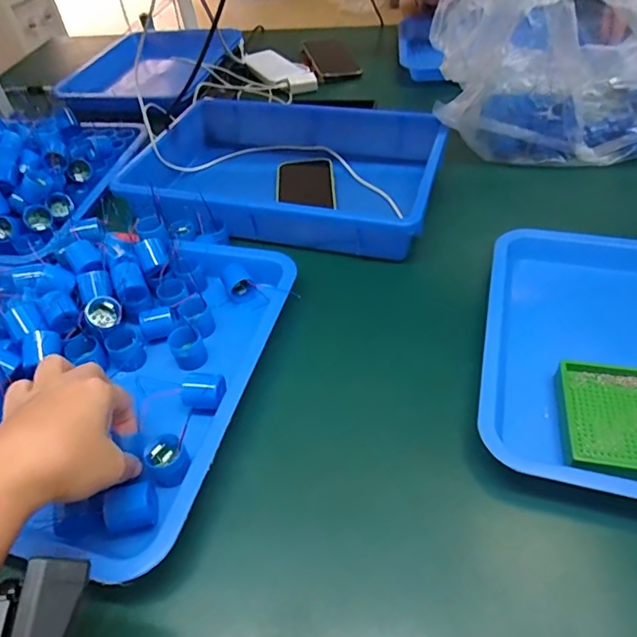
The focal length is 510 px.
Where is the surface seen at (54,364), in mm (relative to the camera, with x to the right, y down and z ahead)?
(-190, 33, 365)

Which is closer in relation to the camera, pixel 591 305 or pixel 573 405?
pixel 573 405

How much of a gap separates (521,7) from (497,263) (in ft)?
1.210

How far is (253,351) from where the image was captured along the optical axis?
1.468ft

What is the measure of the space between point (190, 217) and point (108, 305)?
0.534 ft

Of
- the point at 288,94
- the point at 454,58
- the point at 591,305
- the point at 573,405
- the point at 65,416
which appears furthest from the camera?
the point at 288,94

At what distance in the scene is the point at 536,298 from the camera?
0.534 meters

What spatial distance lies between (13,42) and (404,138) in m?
1.835

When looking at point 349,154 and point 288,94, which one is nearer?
point 349,154

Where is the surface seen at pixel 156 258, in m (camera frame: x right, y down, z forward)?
(-0.168, -0.063, 0.524)

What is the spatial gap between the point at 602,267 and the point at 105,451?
0.494 metres

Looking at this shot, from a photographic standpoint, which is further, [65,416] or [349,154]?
[349,154]

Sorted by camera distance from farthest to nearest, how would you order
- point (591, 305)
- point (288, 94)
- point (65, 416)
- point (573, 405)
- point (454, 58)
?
1. point (288, 94)
2. point (454, 58)
3. point (591, 305)
4. point (573, 405)
5. point (65, 416)

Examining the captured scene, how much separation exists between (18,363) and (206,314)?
165 millimetres

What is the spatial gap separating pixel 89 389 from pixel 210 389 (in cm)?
11.2

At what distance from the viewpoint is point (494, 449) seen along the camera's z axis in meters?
0.363

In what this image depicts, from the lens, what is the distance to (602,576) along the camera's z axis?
1.085ft

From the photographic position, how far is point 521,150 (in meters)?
0.687

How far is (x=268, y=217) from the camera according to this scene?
0.568 m

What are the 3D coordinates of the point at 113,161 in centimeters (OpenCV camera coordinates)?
(-29.1, -22.3, 71.7)

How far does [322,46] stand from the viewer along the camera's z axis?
39.44 inches

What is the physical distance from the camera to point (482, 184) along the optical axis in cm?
67.1

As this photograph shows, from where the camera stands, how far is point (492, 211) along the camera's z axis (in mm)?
634
